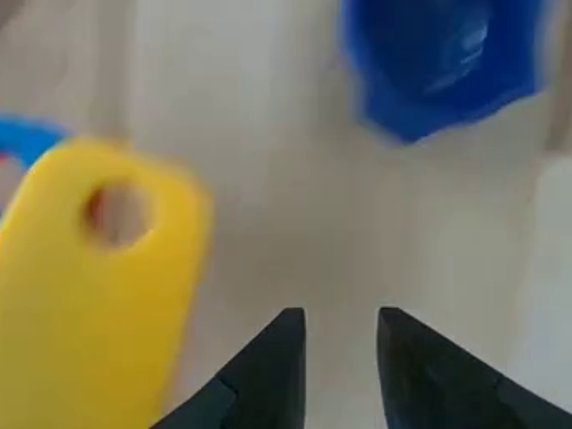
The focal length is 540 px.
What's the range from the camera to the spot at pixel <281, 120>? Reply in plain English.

From the look of it, the spot at pixel <281, 120> is 14.4 cm from the camera.

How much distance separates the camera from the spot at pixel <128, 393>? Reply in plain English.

The camera depth at the spot at pixel <128, 393> is 8.1 cm.

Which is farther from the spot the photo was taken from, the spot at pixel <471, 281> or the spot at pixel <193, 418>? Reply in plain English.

Checking the spot at pixel <471, 281> against the spot at pixel <193, 418>, the farther from the camera turns out to be the spot at pixel <471, 281>.

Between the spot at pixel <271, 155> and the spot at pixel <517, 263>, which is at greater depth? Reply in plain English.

Comparing the spot at pixel <517, 263> and the spot at pixel <271, 155>, the more distant object is the spot at pixel <517, 263>.

